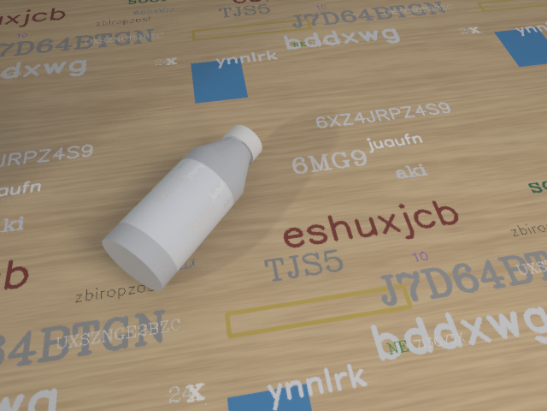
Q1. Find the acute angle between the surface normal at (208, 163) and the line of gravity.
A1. 11°

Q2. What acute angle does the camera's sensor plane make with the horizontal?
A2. 35°

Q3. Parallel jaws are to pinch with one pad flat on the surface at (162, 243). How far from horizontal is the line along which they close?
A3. 49°

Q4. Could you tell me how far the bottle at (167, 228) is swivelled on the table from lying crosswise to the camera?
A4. 58°

